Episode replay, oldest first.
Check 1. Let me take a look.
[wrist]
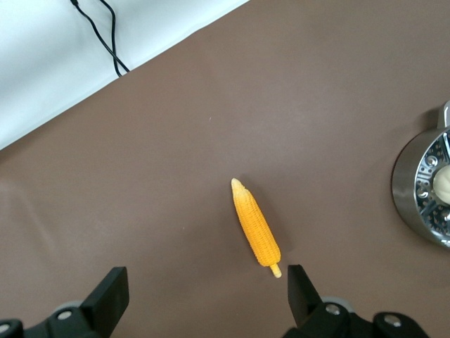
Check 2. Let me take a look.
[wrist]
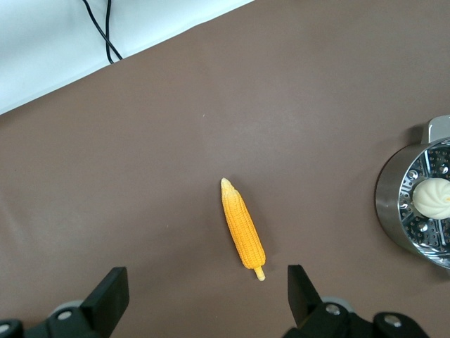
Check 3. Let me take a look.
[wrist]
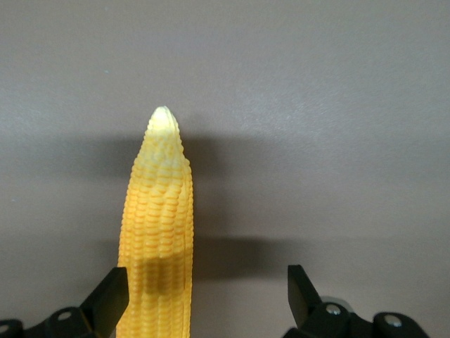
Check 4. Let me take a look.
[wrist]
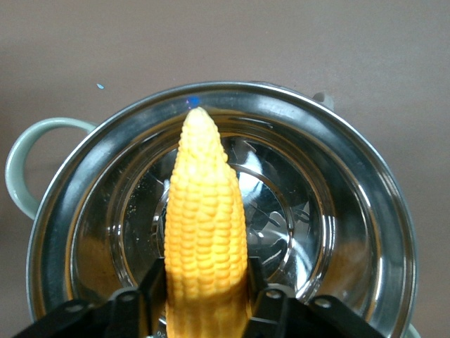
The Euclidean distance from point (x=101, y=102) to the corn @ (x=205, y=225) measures two hundred four millimetres.
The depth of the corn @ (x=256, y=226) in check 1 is five hundred fifteen millimetres.
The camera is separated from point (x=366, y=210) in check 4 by one hundred seventy-two millimetres.
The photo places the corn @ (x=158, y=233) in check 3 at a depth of one hundred fifty-eight millimetres.
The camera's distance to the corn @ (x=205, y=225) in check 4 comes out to one hundred thirty-five millimetres.
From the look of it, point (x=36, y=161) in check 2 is five hundred fifty-six millimetres from the camera.
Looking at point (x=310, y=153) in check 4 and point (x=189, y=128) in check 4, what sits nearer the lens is point (x=189, y=128) in check 4.
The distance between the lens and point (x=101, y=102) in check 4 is two hundred seventy-three millimetres.
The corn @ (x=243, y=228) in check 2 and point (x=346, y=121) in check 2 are two hundred ninety-five millimetres apart.
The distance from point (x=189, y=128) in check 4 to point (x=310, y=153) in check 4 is eighty-seven millimetres.
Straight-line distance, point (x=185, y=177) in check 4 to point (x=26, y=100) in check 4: two hundred thirty-eight millimetres.
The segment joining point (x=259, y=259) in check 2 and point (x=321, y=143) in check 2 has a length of two hundred fifty-eight millimetres.
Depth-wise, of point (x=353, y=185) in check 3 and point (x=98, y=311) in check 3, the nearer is point (x=98, y=311) in check 3.
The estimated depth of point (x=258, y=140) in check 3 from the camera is one hundred eighty-three millimetres.
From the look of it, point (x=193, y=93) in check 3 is one hundred eighty millimetres from the camera.
